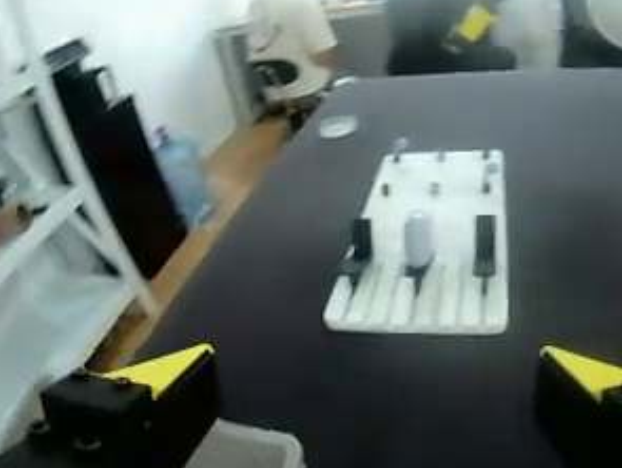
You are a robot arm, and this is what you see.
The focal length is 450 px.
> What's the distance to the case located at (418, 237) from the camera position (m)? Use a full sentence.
The estimated depth of the case located at (418, 237) from the camera is 0.39m.
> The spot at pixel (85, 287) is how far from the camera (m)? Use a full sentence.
In camera coordinates, the spot at pixel (85, 287) has a depth of 1.61m.
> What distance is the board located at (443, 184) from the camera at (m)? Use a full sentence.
The board located at (443, 184) lies at roughly 0.51m from the camera.
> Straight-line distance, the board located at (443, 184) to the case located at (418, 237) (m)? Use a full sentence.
Going straight from the board located at (443, 184) to the case located at (418, 237) covers 0.15m.
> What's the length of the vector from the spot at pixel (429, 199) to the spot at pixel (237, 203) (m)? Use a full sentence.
The estimated distance from the spot at pixel (237, 203) to the spot at pixel (429, 199) is 1.72m.
